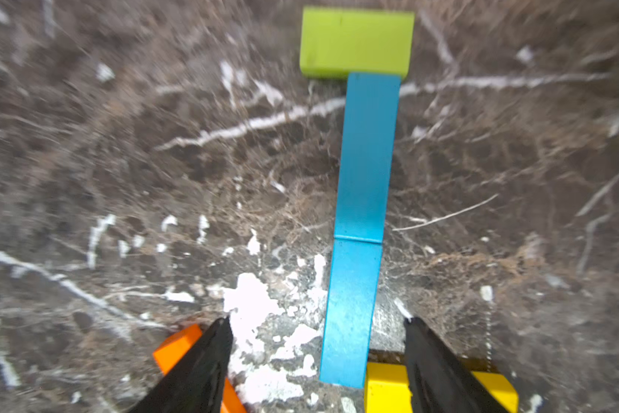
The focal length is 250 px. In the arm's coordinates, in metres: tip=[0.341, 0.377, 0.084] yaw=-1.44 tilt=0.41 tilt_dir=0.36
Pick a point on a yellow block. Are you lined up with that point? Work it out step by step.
Yellow block: at (387, 387)
Going straight down, the gripper lands at: (327, 272)
Gap right in the picture ≈ 0.038 m
Gap up in the picture ≈ -0.070 m
Picture right, in the arm's axes = (cos(yaw), sin(yaw)) = (cos(-1.44), sin(-1.44)) = (0.130, -0.991)
Picture up, in the arm's axes = (-sin(yaw), cos(yaw)) = (0.991, 0.130)
Move = gap right · picture right + gap up · picture up = 0.038 · (0.130, -0.991) + (-0.070) · (0.991, 0.130) = (-0.064, -0.047) m
Target = tip + move = (0.341, 0.377) + (-0.064, -0.047) = (0.277, 0.330) m
Distance to move = √((-0.064)² + (-0.047)²) = 0.079 m
Lined up (within 0.02 m)? 0.079 ≥ 0.02, so no
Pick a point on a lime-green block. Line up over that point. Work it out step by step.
Lime-green block: at (356, 42)
Going straight down, the gripper lands at: (327, 272)
Gap right in the picture ≈ 0.016 m
Gap up in the picture ≈ 0.123 m
Picture right, in the arm's axes = (cos(yaw), sin(yaw)) = (cos(-1.44), sin(-1.44)) = (0.130, -0.991)
Picture up, in the arm's axes = (-sin(yaw), cos(yaw)) = (0.991, 0.130)
Move = gap right · picture right + gap up · picture up = 0.016 · (0.130, -0.991) + 0.123 · (0.991, 0.130) = (0.124, 0.000) m
Target = tip + move = (0.341, 0.377) + (0.124, 0.000) = (0.465, 0.377) m
Distance to move = √(0.124² + 0.000²) = 0.124 m
Lined up before the move (within 0.02 m)? 0.124 ≥ 0.02, so no
